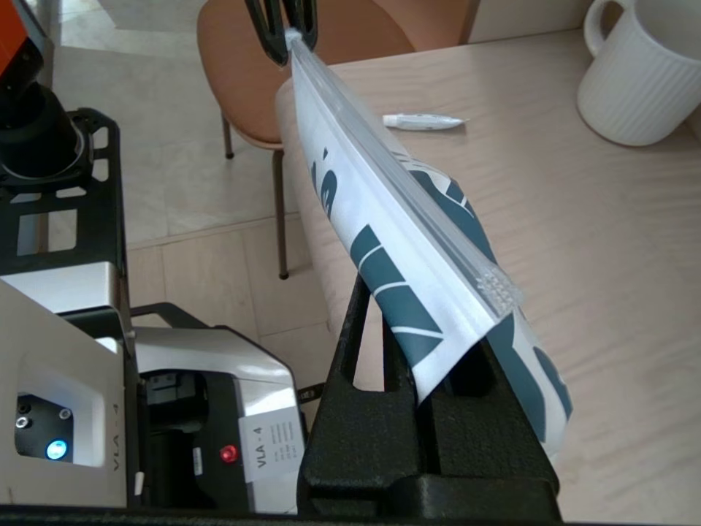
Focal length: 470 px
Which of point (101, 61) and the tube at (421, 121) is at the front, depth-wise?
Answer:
Pretty sure it's the tube at (421, 121).
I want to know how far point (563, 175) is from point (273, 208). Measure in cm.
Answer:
I'd say 97.6 cm.
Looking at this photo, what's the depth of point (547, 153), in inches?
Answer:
Around 15.8 in.
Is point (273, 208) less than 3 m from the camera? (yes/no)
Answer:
yes
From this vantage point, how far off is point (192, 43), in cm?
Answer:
Point (192, 43) sits about 158.5 cm away.
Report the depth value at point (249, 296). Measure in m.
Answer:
The camera is 1.174 m from point (249, 296).
